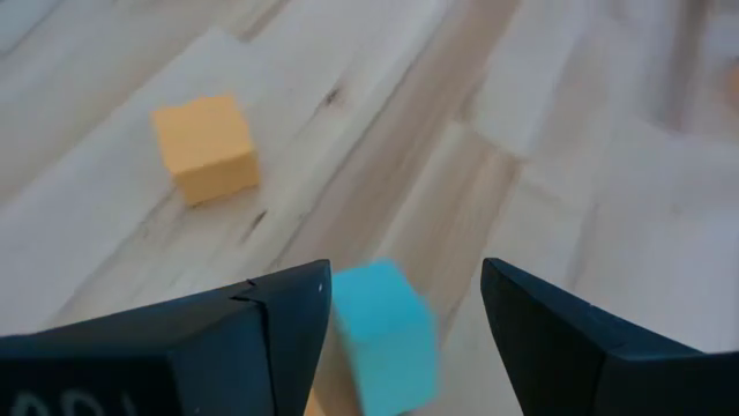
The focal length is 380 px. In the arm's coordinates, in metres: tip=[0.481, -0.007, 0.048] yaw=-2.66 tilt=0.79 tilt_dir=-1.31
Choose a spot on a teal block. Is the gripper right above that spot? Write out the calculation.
Teal block: pixel (385, 335)
Spot straight below the gripper: (382, 297)
Offset right in the picture ≈ 0.001 m
Offset up in the picture ≈ -0.014 m
Picture right, in the arm's axes = (cos(yaw), sin(yaw)) = (cos(-2.66), sin(-2.66)) = (-0.886, -0.463)
Picture up, in the arm's axes = (-sin(yaw), cos(yaw)) = (0.463, -0.886)
Move = offset right × picture right + offset up × picture up = 0.001 × (-0.886, -0.463) + (-0.014) × (0.463, -0.886) = (-0.007, 0.012) m
Target = tip + move = (0.481, -0.007) + (-0.007, 0.012) = (0.474, 0.005) m
Length of the move = √((-0.007)² + 0.012²) = 0.014 m
Lined up (within 0.02 m)? 0.014 < 0.02, so yes
